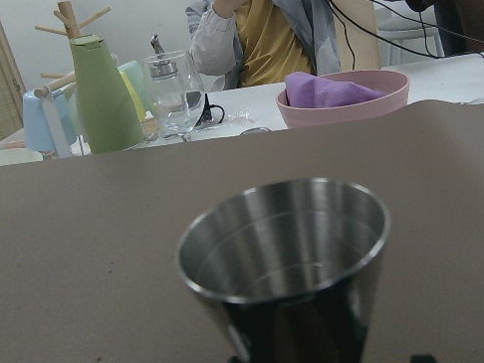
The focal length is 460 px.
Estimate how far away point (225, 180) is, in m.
0.42
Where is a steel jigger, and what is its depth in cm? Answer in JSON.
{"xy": [286, 268], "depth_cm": 12.7}
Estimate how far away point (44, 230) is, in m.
0.39
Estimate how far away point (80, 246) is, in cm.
35.2
